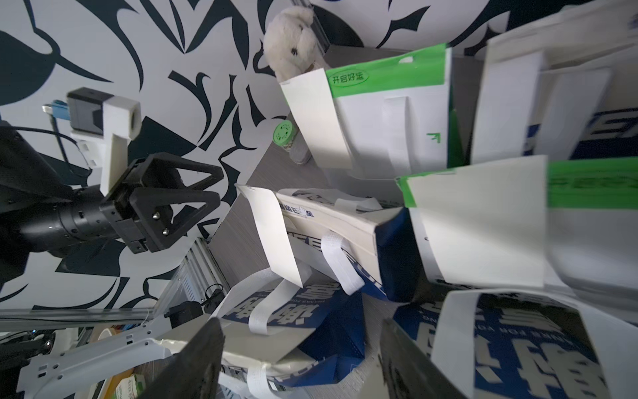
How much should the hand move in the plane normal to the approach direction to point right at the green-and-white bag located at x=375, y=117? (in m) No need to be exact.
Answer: Move the gripper 0.08 metres to the right and 0.05 metres up.
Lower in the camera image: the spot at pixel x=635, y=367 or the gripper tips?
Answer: The spot at pixel x=635, y=367 is lower in the camera image.
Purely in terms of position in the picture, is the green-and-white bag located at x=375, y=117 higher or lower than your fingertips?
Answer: In the picture, the green-and-white bag located at x=375, y=117 appears higher than the fingertips.
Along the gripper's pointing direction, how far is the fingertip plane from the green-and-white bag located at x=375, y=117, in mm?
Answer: 218 millimetres forward.
